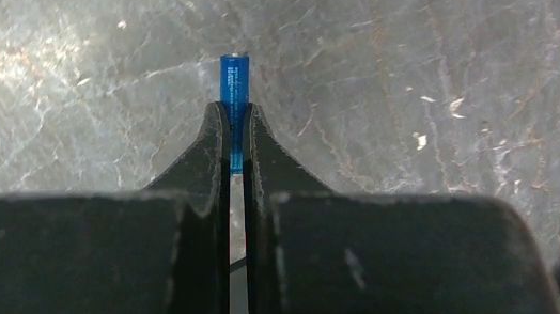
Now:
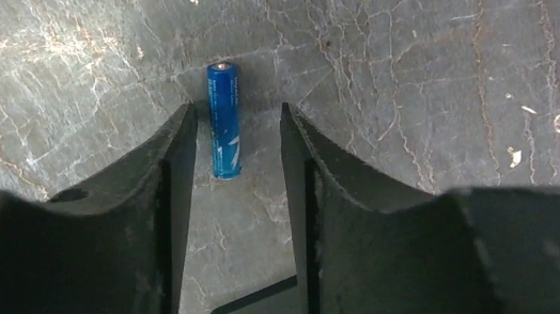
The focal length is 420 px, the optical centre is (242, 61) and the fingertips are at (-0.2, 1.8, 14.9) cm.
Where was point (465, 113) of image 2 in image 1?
[372, 106]
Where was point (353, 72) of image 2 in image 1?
[269, 77]
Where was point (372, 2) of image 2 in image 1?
[280, 16]
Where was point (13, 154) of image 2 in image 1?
out of view
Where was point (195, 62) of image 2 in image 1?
[127, 78]
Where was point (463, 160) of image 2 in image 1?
[375, 147]
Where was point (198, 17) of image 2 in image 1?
[126, 39]
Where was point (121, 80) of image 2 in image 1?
[61, 99]
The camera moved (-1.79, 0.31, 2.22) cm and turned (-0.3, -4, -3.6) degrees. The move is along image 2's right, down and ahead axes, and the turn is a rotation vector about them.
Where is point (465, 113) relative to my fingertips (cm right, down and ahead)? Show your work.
In image 1: (372, 106)
Lens distortion: small
With the camera's turn undone = (372, 106) rotated by (0.3, 4, 3.6) degrees = (402, 114)
Disparity in x = 402 - 465 = -63 px
Pixels from centre = 402 - 242 = 160 px
Depth = (focal length * move right - pixels from centre * move ahead) / disparity = (420 * (-1.79) - 160 * 2.22) / (-63) = (-751.8 - 355.2) / (-63) = -1107 / (-63) = 17.6 cm
Right of the camera = (x - centre x) * depth / focal length = (465 - 242) * 17.6 / 420 = 9.3 cm
Down from the camera = (y - centre y) * depth / focal length = (113 - 61) * 17.6 / 420 = 2.2 cm
From the fingertips = (right, down, depth) - fingertips = (9.3, 2.2, 17.6) - (-0.2, 1.8, 14.9) = (9.5, 0.4, 2.7) cm
Between the fingers? no
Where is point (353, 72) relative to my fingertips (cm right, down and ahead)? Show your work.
In image 1: (269, 77)
Lens distortion: small
With the camera's turn undone = (269, 77) rotated by (0.3, 4, 3.6) degrees = (298, 78)
Disparity in x = 298 - 353 = -55 px
Pixels from centre = 298 - 242 = 56 px
Depth = (focal length * move right - pixels from centre * move ahead) / disparity = (420 * (-1.79) - 56 * 2.22) / (-55) = (-751.8 - 124.32) / (-55) = -876.12 / (-55) = 15.9 cm
Right of the camera = (x - centre x) * depth / focal length = (353 - 242) * 15.9 / 420 = 4.2 cm
Down from the camera = (y - centre y) * depth / focal length = (72 - 61) * 15.9 / 420 = 0.4 cm
From the fingertips = (right, down, depth) - fingertips = (4.2, 0.4, 15.9) - (-0.2, 1.8, 14.9) = (4.4, -1.4, 1.0) cm
Between the fingers? no
